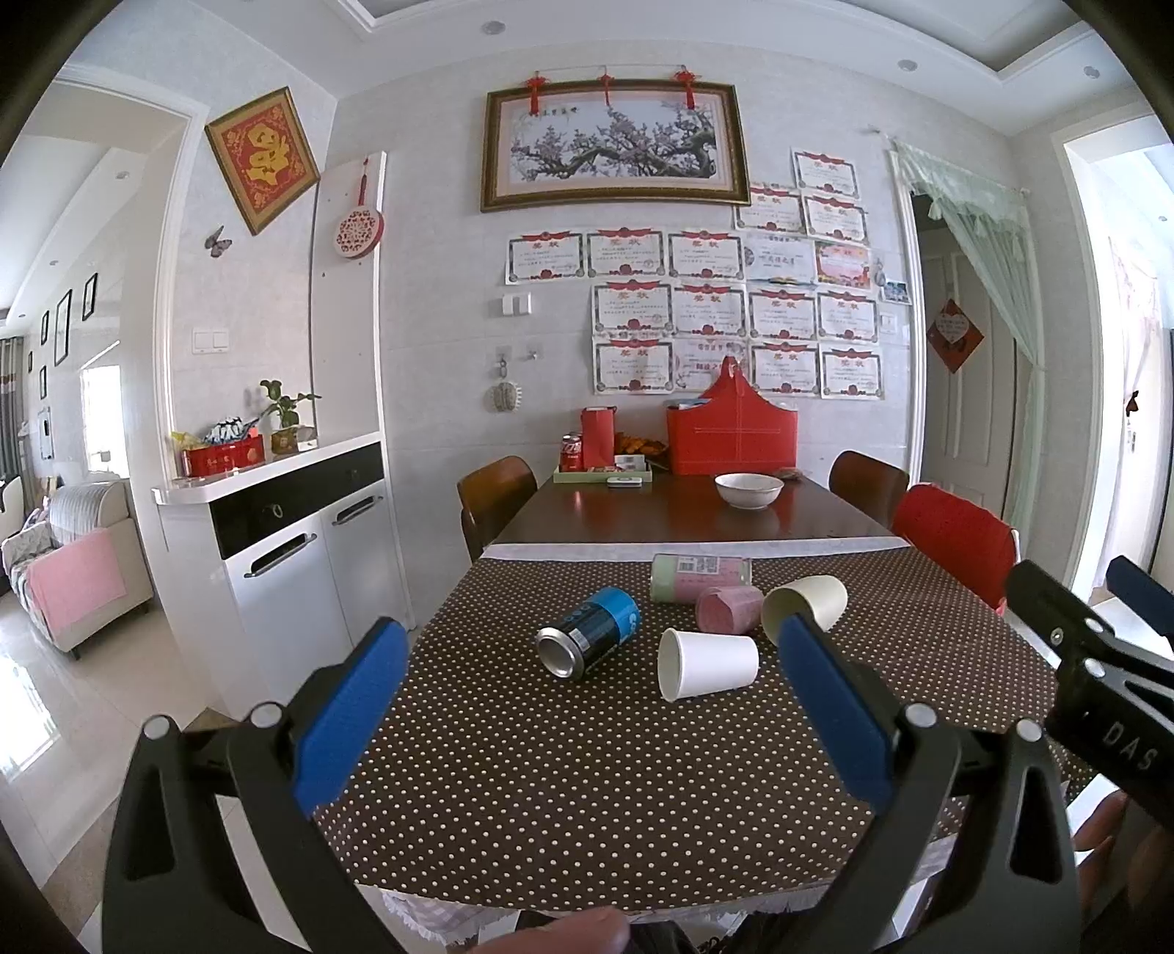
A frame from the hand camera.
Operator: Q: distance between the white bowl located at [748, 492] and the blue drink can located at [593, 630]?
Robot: 65.7 centimeters
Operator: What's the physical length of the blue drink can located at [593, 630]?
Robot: 12.2 centimeters
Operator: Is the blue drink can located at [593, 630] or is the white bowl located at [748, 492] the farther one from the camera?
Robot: the white bowl
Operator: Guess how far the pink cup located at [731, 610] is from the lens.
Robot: 48.3 centimeters
